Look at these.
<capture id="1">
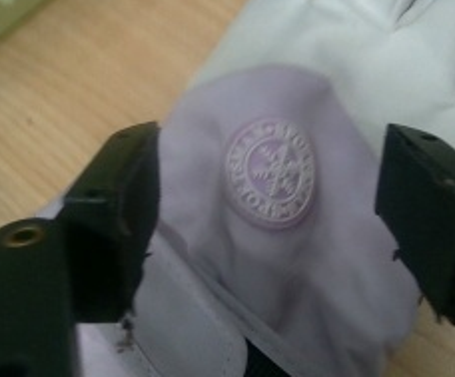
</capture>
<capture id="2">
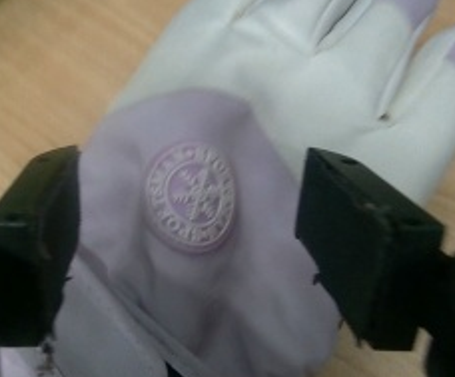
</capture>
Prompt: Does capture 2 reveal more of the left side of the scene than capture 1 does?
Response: No.

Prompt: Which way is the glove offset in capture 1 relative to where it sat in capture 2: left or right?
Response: Right.

